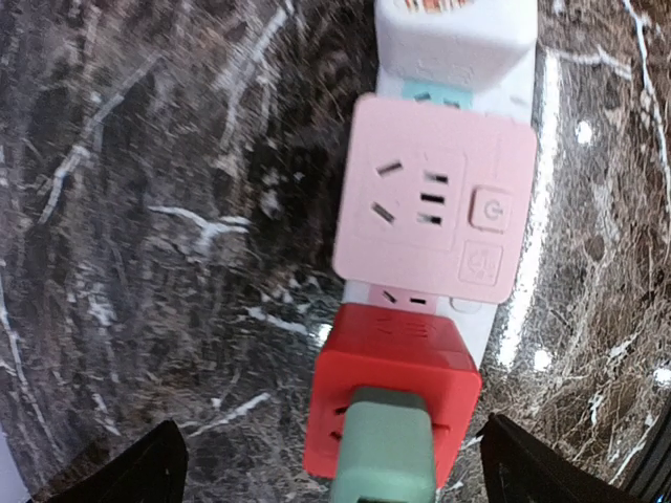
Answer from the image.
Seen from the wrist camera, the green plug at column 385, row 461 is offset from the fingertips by 12 millimetres to the right.
